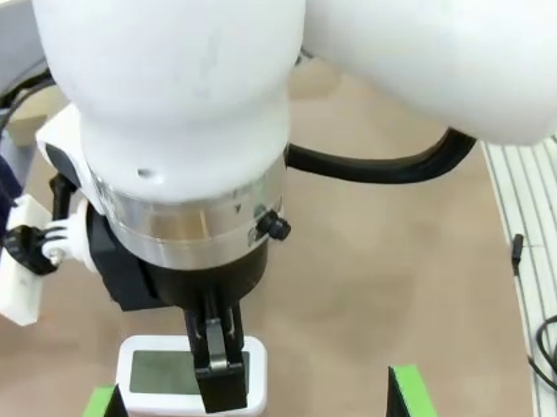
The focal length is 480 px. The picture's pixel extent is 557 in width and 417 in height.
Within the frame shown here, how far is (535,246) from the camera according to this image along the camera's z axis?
0.650 metres

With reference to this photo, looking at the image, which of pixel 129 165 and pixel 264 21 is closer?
pixel 264 21

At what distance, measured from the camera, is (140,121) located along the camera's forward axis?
0.139 m

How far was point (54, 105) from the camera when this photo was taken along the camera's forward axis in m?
1.573

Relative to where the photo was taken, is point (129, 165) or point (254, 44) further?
point (129, 165)

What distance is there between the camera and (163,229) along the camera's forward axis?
0.182 metres

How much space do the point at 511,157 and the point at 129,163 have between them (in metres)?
0.734

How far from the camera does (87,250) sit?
223 mm

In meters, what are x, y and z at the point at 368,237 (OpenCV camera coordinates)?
(0.098, 0.031, 0.515)

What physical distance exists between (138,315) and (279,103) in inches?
14.76

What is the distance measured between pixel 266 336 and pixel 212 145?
0.341m

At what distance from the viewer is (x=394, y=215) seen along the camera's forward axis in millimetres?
530

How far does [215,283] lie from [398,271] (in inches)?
12.13

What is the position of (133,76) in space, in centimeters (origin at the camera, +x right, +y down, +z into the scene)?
(-4.0, -3.7, 12.5)

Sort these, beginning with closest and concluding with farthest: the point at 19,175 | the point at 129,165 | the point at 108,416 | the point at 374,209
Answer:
the point at 108,416
the point at 129,165
the point at 374,209
the point at 19,175

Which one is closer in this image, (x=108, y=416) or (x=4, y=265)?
(x=108, y=416)

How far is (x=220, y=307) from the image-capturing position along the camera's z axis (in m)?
0.251

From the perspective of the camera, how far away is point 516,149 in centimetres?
74.6

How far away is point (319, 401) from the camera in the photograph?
42.5 cm

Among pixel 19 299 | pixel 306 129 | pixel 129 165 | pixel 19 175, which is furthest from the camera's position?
pixel 19 175

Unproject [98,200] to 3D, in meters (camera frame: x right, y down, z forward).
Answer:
(-0.082, -0.005, 0.207)

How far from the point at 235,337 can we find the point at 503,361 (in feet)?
1.048

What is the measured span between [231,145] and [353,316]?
1.150 ft
